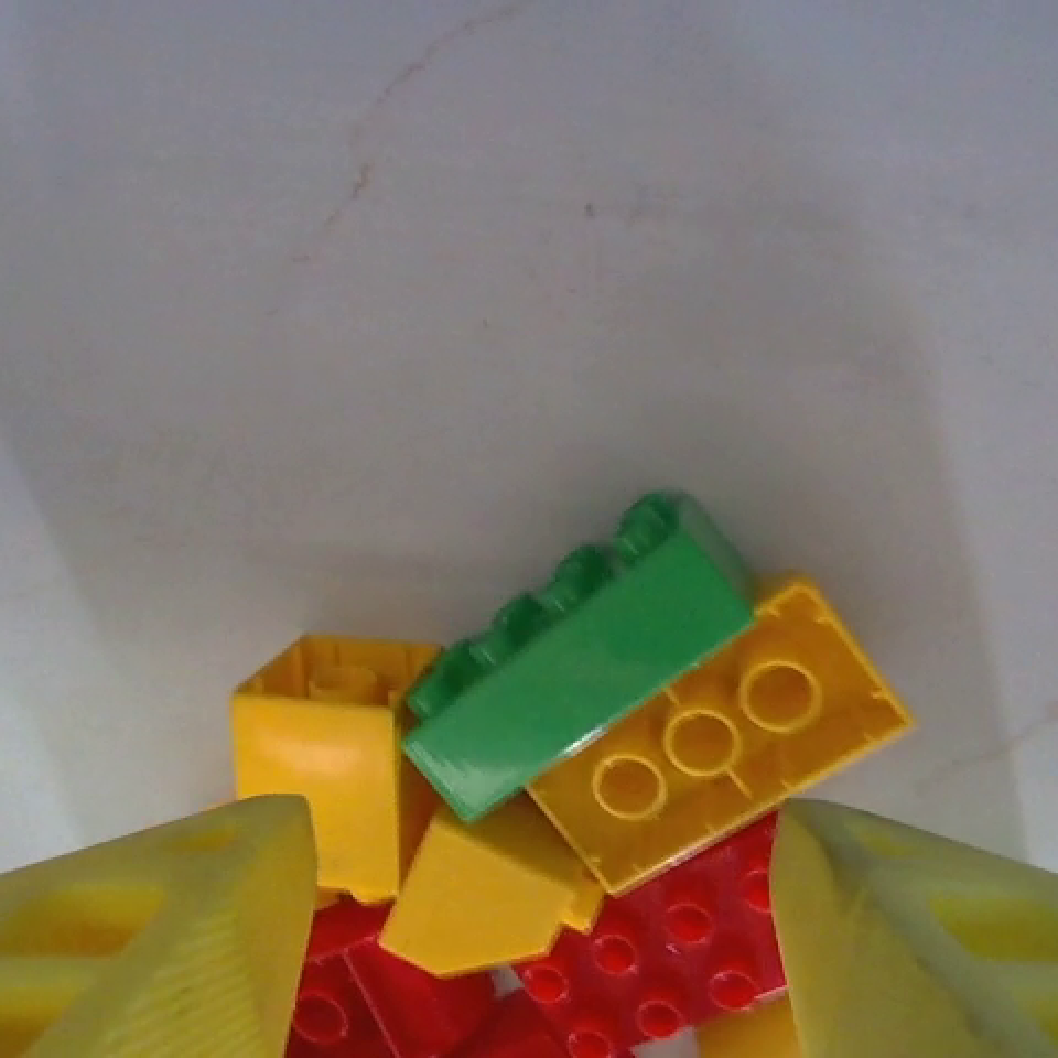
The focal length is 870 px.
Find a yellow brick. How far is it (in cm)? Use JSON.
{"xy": [320, 717], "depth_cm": 15.4}
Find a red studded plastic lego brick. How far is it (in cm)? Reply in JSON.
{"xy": [677, 953], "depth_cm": 16.1}
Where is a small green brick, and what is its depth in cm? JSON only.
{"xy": [633, 607], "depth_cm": 13.8}
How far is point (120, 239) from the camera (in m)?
0.173
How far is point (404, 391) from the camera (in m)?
0.169
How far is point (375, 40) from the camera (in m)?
0.155
